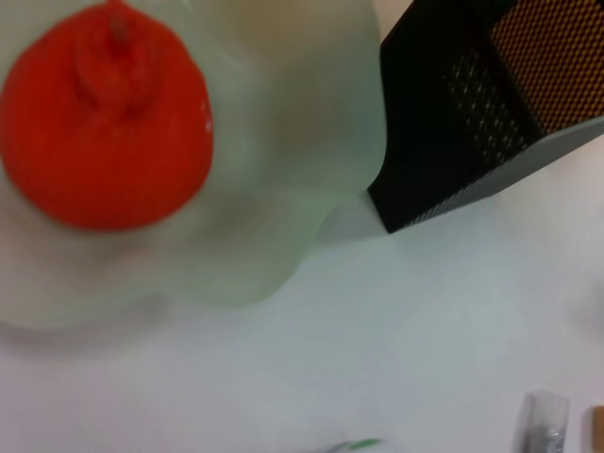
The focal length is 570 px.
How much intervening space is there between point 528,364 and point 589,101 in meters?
0.126

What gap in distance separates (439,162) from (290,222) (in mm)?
68

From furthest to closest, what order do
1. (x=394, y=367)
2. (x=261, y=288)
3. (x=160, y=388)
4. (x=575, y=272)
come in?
(x=575, y=272)
(x=394, y=367)
(x=160, y=388)
(x=261, y=288)

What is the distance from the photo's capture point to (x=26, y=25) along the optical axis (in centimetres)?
25.1

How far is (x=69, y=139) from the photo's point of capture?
19.4 centimetres

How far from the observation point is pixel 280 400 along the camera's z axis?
0.238 meters

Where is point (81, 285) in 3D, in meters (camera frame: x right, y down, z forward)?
(-0.074, 0.019, 0.199)

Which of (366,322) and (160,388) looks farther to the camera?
(366,322)

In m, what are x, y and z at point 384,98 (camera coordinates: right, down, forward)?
(0.038, -0.057, 0.250)

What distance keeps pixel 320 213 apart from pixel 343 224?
0.070m

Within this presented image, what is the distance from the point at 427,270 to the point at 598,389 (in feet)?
0.348

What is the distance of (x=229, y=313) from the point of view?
0.244 meters

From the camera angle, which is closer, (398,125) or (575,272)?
(398,125)

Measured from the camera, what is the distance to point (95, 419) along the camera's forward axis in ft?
0.706

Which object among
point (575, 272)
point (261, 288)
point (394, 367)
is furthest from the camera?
point (575, 272)

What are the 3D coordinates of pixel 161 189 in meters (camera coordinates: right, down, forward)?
(-0.050, -0.015, 0.214)

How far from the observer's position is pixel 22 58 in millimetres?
213

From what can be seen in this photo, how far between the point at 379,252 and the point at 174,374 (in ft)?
0.363

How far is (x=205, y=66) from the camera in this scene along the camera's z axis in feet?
0.901

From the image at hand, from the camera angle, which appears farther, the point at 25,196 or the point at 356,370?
the point at 356,370

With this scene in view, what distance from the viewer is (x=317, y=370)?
9.74 inches

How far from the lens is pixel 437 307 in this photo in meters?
0.276

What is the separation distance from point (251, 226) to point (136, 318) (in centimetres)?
6.0
